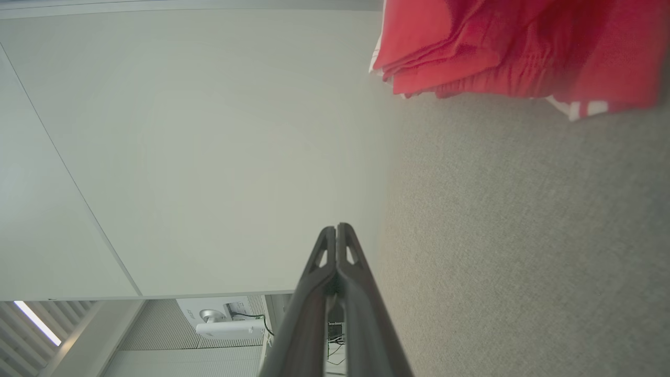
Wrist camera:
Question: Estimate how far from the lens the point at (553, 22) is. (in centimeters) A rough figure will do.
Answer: The depth is 10 cm.

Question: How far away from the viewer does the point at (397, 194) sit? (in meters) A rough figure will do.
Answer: Approximately 0.39 m.

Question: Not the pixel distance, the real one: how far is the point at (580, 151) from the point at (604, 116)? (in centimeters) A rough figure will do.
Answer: Around 2 cm.

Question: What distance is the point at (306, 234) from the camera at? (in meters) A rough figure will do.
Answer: It's about 0.93 m away.

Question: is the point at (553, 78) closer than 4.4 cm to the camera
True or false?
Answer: False.

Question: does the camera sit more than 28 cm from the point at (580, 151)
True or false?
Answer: False.

